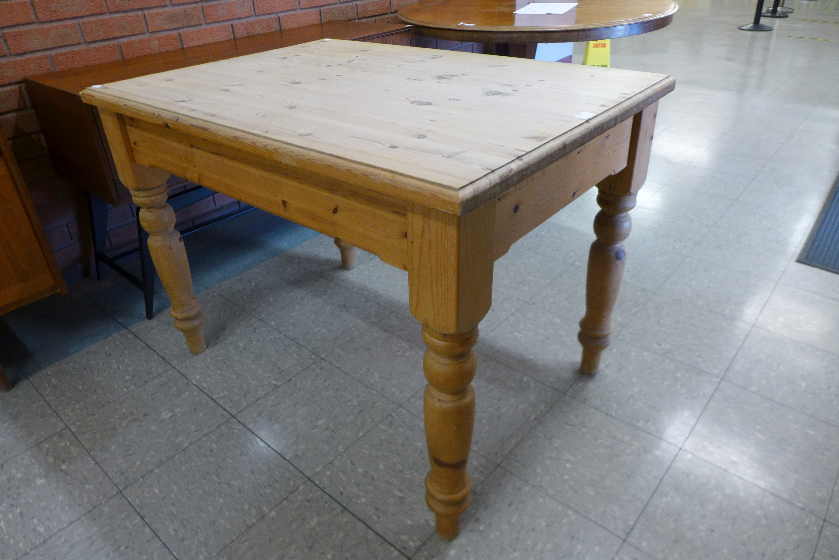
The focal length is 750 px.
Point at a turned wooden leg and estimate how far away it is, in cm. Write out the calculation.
Location: (450, 341)
Endpoints: (450, 540), (452, 215)
Size in pixels = √((452 - 450)² + (540 - 215)²) = 325 px
Actual size ≈ 61.0 cm
Distance = focal length · actual size / size in pixels = 750 · 61.0 / 325 = 140.8 cm
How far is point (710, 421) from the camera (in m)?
2.02
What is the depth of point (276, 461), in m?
1.95
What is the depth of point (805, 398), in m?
2.08
